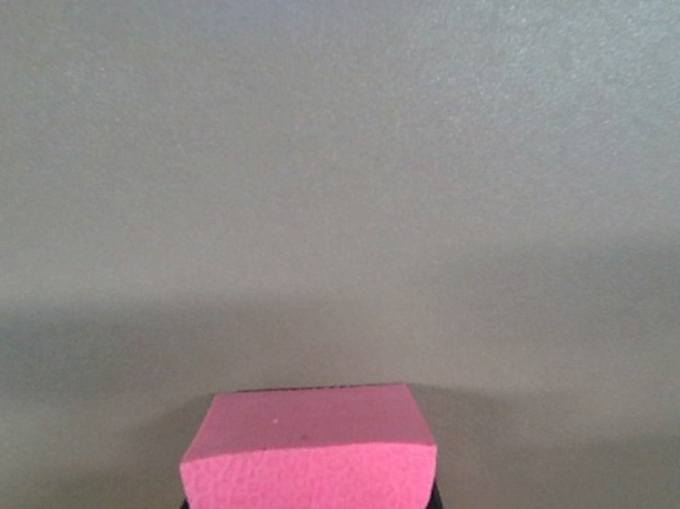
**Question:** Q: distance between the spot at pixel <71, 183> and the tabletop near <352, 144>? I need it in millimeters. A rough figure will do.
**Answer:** 88 mm

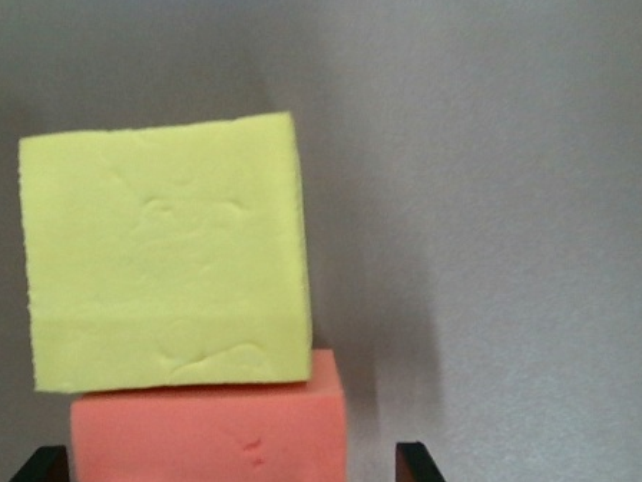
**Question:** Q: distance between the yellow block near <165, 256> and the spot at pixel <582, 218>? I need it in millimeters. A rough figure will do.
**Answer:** 127 mm

